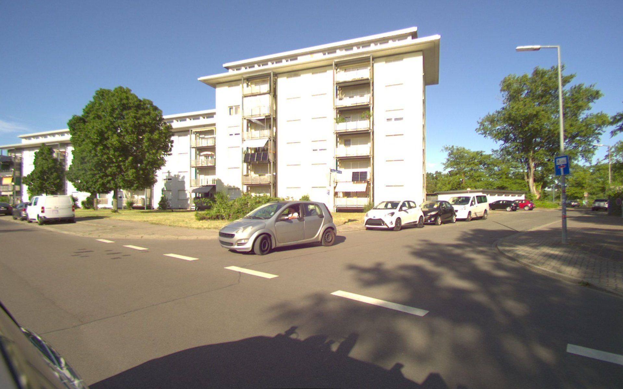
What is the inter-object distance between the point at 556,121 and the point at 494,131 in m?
10.6

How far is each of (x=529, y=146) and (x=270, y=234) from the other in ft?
203

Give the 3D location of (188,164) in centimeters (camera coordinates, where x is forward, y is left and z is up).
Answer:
(4906, 1791, 420)

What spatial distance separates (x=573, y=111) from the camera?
175 ft

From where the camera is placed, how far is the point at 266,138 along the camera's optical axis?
131 ft

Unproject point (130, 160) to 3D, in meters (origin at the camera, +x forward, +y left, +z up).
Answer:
(28.19, 15.32, 2.76)

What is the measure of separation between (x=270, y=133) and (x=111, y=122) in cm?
1765

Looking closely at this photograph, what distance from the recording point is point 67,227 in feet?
57.2

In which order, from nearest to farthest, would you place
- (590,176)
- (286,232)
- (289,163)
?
(286,232) → (289,163) → (590,176)

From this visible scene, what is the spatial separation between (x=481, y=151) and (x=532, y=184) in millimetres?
10119

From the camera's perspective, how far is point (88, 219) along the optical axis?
21195 millimetres

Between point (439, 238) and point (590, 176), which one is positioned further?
point (590, 176)

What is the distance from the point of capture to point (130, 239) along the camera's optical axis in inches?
470

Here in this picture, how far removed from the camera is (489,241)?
38.9 ft

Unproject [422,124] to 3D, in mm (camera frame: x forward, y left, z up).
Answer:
(34802, -12459, 7218)

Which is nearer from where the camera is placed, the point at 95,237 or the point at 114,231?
the point at 95,237

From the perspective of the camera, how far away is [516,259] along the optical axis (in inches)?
321

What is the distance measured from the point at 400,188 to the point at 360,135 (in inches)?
297

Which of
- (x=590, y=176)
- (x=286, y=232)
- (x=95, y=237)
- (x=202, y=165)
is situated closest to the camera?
(x=286, y=232)

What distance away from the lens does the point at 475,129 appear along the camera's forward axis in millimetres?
60994

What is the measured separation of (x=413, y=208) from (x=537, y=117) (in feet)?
155

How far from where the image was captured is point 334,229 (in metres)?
10.5

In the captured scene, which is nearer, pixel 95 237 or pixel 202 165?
pixel 95 237
